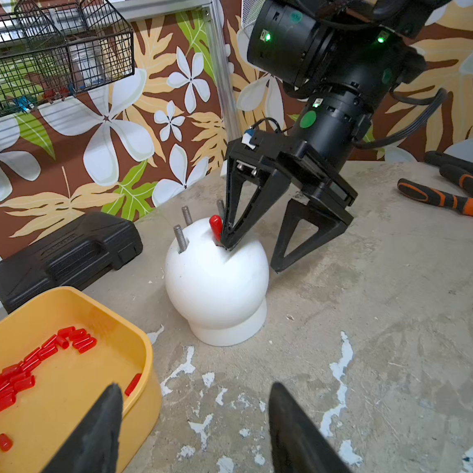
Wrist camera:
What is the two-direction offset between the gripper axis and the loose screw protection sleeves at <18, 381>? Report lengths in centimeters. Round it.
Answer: left: 22, then down: 20
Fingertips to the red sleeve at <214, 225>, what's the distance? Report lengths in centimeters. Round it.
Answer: 19
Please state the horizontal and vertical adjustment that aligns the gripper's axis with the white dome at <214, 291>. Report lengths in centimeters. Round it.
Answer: right: 2, then down: 7
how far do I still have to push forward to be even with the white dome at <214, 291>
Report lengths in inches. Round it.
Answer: 6
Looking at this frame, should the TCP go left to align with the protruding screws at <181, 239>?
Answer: Yes
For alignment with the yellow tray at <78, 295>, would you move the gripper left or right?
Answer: left
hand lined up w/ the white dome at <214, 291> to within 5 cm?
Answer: No
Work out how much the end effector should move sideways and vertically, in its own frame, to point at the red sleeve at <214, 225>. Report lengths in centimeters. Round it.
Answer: right: 2, then down: 2
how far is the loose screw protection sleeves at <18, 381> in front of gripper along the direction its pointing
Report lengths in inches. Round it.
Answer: 7
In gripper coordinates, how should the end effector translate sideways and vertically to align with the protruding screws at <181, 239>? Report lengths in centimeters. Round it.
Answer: left: 2, then down: 4
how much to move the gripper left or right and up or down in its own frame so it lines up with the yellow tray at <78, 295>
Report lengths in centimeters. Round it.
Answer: left: 15, then down: 13
